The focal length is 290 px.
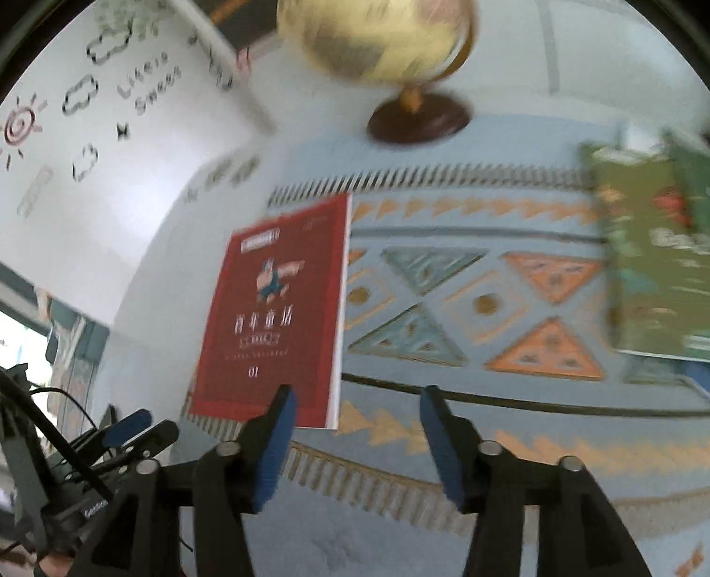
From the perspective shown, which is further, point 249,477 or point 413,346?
point 413,346

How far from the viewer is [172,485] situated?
0.057 metres

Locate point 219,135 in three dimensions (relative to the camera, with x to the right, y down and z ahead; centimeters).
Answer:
(-76.5, -89.7, 136.0)

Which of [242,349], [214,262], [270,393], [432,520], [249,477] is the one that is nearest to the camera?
[249,477]

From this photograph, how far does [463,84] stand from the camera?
0.322 metres

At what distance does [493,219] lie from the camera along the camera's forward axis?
0.205 metres

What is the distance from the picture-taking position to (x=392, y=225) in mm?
243

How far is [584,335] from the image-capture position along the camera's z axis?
137 millimetres

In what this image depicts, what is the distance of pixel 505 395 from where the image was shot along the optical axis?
14.3cm

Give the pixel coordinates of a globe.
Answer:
[381, 28]

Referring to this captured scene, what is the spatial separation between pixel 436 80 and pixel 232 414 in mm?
384

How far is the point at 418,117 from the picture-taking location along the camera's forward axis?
0.947 ft

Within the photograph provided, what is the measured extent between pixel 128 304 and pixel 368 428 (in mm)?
526

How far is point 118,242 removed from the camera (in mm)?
979

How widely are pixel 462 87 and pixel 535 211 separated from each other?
0.270m

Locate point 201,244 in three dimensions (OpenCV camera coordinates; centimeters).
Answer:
(-22.3, -6.9, 38.0)

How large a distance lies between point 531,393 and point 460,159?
22.0 centimetres

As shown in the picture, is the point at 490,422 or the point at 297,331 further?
the point at 297,331
